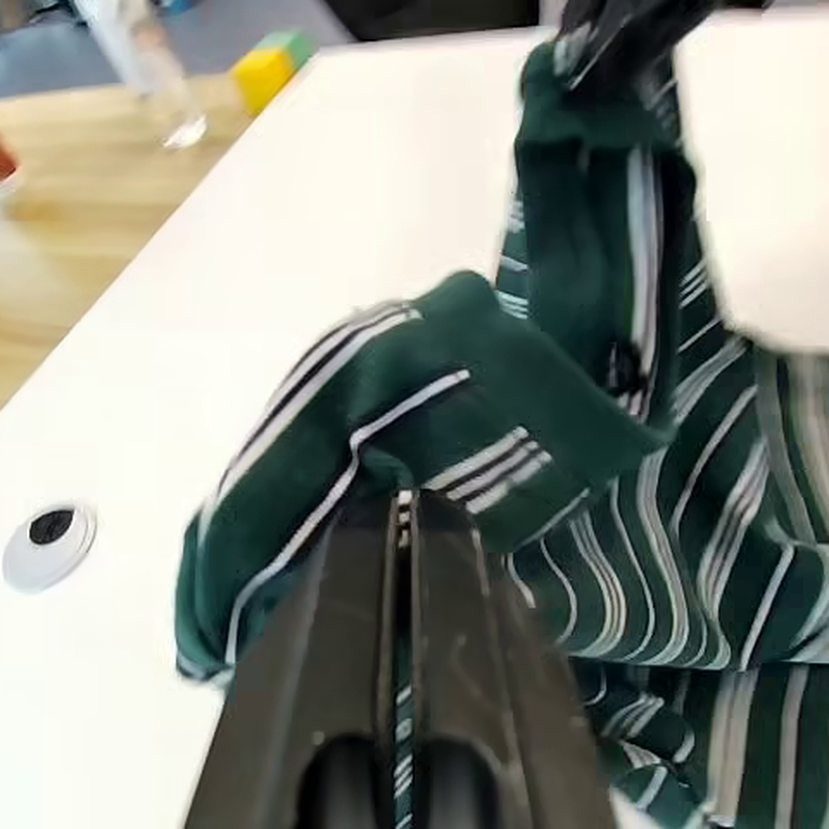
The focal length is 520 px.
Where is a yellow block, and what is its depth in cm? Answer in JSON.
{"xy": [277, 57], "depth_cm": 56.2}
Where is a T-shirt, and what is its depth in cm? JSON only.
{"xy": [479, 434], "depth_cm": 10.5}
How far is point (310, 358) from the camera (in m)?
0.105
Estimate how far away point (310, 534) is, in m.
0.098
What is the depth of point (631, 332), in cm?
13.8
